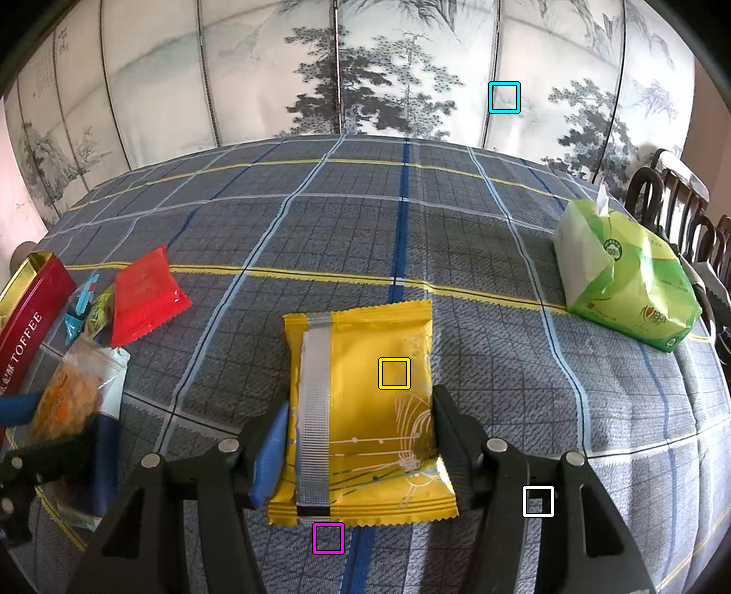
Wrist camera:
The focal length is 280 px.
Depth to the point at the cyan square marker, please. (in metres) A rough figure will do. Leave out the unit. 0.62
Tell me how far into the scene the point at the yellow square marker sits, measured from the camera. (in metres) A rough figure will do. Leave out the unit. 0.11
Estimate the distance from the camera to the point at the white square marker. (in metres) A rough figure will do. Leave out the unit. 0.08
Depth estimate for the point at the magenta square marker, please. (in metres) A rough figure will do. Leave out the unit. 0.08
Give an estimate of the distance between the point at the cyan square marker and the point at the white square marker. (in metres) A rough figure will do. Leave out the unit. 1.04
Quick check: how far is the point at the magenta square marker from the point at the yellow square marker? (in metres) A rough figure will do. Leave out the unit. 0.07
